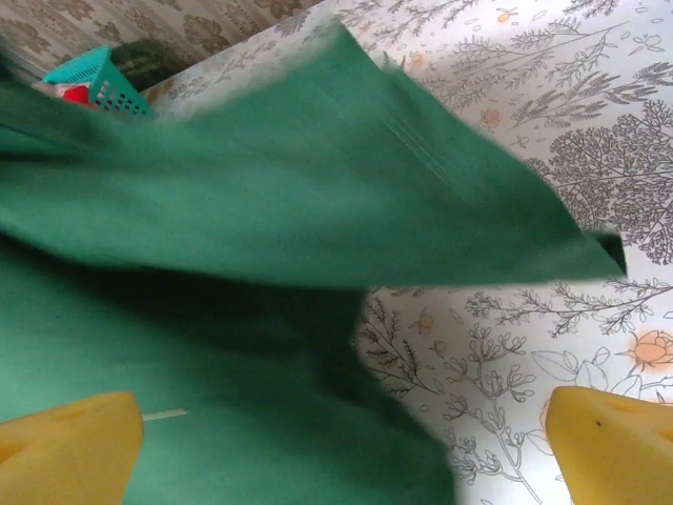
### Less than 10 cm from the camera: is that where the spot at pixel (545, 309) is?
No

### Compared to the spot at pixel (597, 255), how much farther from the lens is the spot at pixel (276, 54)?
28.3 cm, approximately.

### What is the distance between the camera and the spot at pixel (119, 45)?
64.9 cm or so.

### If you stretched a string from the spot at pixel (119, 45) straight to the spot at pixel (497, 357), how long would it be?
approx 71.7 cm

